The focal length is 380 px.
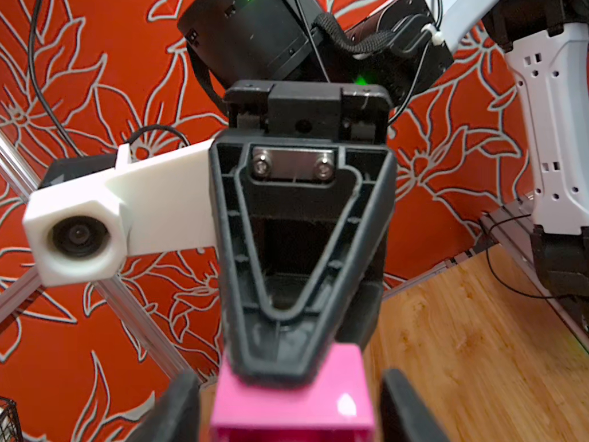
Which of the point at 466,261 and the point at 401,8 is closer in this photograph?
the point at 401,8

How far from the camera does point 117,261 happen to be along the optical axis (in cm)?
15.8

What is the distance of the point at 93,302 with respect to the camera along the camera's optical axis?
0.830 metres

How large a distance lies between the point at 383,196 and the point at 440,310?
57.3 cm

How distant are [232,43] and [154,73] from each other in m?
0.552

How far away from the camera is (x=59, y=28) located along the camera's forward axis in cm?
66.2

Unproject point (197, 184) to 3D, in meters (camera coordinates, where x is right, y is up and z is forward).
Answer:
(-0.042, 0.016, 0.165)

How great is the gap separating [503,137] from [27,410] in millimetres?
899

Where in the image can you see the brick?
[291, 426]

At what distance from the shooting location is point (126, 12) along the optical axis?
0.643 metres

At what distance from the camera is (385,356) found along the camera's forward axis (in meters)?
0.633

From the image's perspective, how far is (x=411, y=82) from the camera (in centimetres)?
26.8

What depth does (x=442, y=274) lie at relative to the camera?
2.277 ft

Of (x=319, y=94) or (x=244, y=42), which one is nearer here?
(x=319, y=94)

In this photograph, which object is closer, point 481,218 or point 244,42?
point 244,42

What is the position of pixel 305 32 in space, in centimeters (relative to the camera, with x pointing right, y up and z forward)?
(0.7, 10.5, 21.7)

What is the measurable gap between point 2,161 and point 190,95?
0.410 m

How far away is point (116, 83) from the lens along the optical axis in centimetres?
69.6
